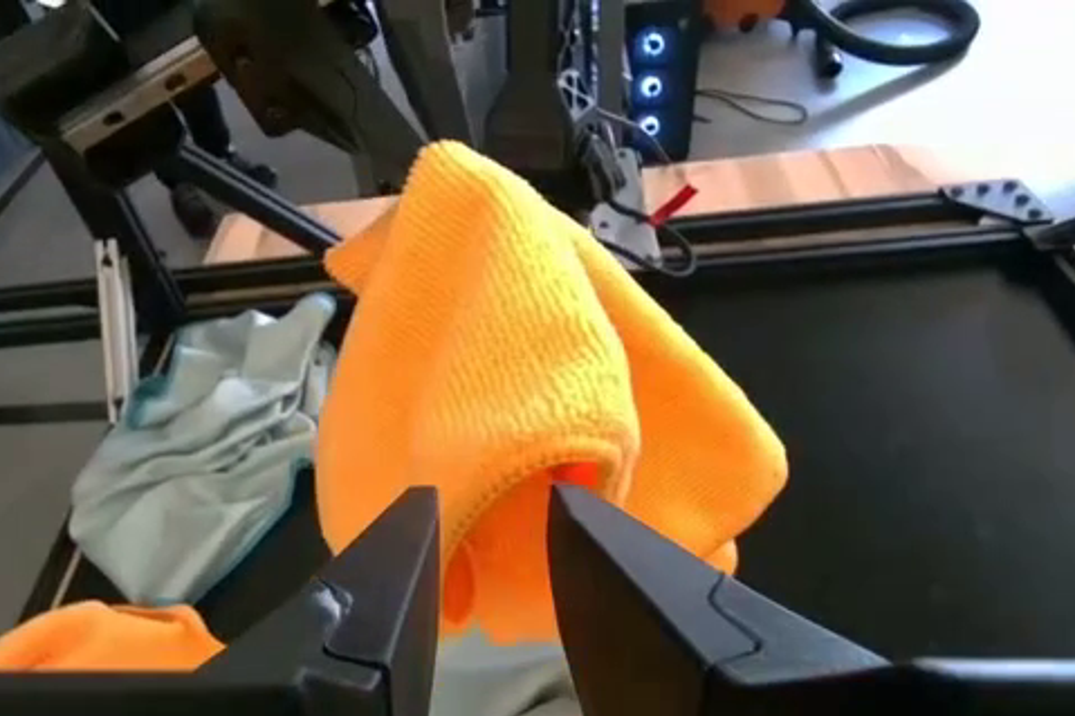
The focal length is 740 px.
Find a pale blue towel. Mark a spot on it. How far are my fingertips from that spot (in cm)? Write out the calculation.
Where the fingertips would meet: pixel (512, 530), depth ≈ 10.9 cm
Pale blue towel: pixel (182, 492), depth ≈ 52.9 cm
Forward = object depth - fingertip depth = 52.9 - 10.9 = 42.0 cm
Right of the fingertips ≈ -19.8 cm
Down from the fingertips ≈ 4.4 cm
Distance = √(forward² + right² + down²) = √(42.0² + (-19.8)² + 4.4²) = 46.6 cm
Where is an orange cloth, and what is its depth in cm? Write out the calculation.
Pixel: (97, 638)
Opposite edges: (3, 636), (212, 636)
Apparent span = 212 - 3 = 209 px
True span ≈ 11.5 cm
Distance = focal length × true span / apparent span = 740 × 11.5 / 209 = 40.7 cm
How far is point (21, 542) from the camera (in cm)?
172.2
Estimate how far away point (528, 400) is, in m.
0.139
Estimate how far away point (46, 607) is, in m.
0.503
